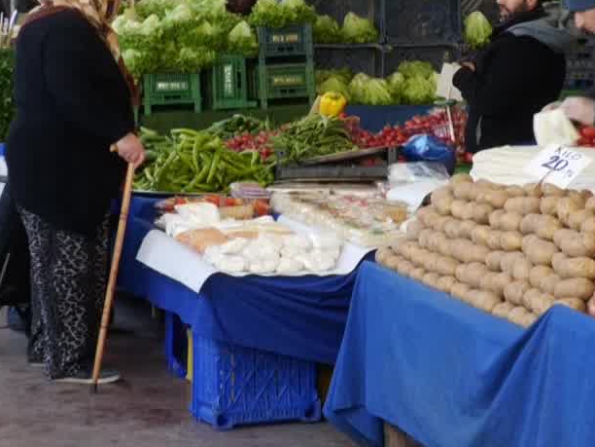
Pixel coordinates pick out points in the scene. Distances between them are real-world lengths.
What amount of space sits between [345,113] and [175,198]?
2.08 meters

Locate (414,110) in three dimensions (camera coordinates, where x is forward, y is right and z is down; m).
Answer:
(9.11, 0.62, -0.59)

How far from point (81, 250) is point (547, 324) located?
8.94ft

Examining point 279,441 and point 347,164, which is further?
point 347,164

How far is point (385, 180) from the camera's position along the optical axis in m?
7.48

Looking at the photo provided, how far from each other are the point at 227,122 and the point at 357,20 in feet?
4.66

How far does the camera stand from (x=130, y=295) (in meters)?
8.49

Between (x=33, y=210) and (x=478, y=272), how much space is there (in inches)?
89.4

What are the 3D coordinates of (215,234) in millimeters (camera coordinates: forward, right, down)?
(6103, -286, 36)

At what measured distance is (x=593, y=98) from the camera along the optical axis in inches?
268

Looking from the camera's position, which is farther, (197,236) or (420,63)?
(420,63)

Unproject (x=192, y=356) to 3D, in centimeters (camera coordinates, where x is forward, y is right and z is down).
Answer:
(625, -37, 47)

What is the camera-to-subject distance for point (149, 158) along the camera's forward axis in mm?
7449

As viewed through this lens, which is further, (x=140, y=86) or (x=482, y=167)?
(x=140, y=86)

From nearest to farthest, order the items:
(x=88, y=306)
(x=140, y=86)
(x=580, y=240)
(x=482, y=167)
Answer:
1. (x=580, y=240)
2. (x=482, y=167)
3. (x=88, y=306)
4. (x=140, y=86)

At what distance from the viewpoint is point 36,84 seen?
6.42 meters

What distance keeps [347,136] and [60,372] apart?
6.07 ft

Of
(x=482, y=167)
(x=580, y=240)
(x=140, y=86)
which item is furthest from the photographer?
(x=140, y=86)

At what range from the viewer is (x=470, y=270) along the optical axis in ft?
15.9

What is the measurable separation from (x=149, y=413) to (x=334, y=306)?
835 mm

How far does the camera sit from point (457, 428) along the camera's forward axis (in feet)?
15.4

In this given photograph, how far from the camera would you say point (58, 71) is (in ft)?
20.8

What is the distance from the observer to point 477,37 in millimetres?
9427
